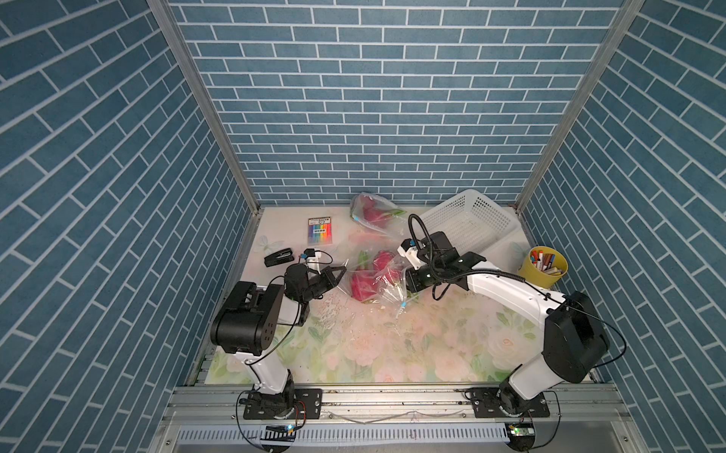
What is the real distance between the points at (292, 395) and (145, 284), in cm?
44.8
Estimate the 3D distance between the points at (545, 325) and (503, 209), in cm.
71.7
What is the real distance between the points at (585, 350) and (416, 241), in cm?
42.8
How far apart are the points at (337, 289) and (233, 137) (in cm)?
66.6
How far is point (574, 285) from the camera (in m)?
0.945
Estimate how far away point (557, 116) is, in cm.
95.5
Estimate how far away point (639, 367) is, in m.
0.709
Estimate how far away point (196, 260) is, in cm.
86.2
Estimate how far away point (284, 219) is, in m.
1.193
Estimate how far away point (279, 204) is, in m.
1.269
